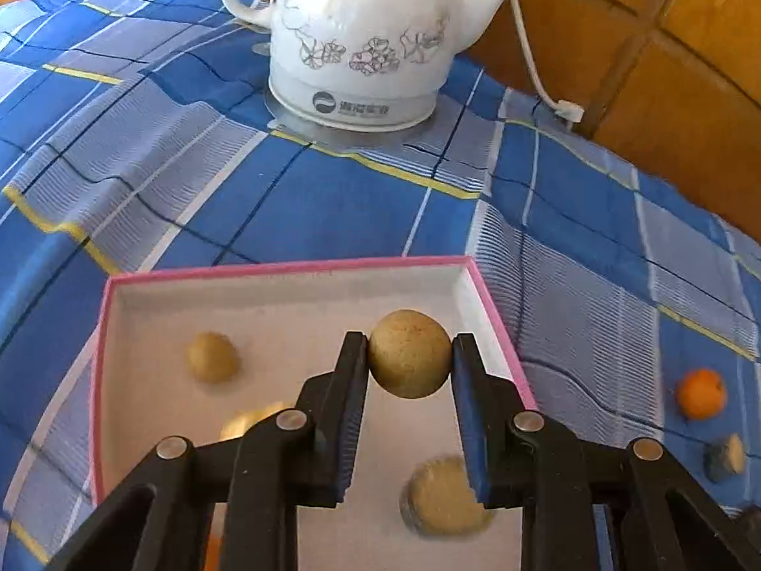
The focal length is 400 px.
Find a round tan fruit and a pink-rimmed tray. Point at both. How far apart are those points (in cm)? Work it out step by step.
Round tan fruit: at (408, 353), depth ~ 10.6 cm
Pink-rimmed tray: at (477, 287), depth ~ 20.0 cm
Gap across the image ~ 3.6 cm
Depth gap = 20.0 - 10.6 = 9.4 cm
Distance = sqrt(gap across the image**2 + depth gap**2) = sqrt(3.6**2 + 9.4**2) = 10.1 cm
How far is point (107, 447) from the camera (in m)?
0.108
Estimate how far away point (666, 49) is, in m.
0.339
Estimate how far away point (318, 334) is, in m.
0.190
